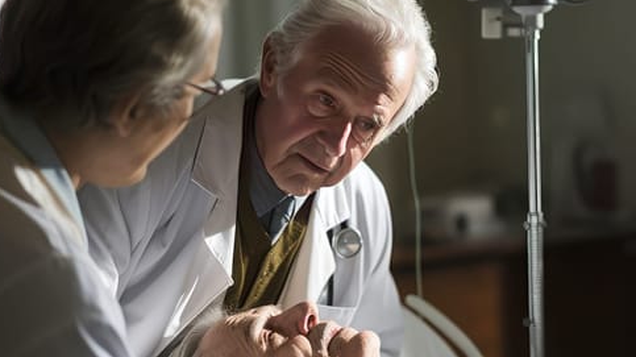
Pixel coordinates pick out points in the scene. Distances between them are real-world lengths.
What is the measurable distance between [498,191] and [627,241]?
51cm

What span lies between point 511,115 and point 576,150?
1.07 feet

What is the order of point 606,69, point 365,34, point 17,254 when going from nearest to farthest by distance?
1. point 17,254
2. point 365,34
3. point 606,69

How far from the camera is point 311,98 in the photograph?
189 centimetres

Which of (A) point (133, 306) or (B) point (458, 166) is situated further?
(B) point (458, 166)

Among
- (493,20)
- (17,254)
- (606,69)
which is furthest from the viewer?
(606,69)

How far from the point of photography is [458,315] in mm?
3320

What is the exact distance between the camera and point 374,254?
2306mm

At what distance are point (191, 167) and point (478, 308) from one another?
156 centimetres

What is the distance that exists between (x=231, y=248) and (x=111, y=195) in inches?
9.7

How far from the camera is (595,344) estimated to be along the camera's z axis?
3471 mm

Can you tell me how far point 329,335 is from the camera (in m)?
1.88

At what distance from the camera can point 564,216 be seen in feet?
11.7

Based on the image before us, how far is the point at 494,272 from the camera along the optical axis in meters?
3.35

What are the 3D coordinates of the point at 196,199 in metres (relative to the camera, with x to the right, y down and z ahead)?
(-0.22, 0.04, 2.02)

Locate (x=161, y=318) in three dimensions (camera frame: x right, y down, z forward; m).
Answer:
(-0.28, 0.25, 2.02)

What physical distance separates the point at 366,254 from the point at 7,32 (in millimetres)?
1204

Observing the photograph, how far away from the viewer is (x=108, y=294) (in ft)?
3.82

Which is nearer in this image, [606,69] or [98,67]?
[98,67]

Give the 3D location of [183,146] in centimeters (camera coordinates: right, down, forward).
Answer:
(-24, -6, 202)

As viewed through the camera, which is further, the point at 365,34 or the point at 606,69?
the point at 606,69

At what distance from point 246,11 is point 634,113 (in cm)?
120

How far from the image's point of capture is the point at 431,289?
10.8ft
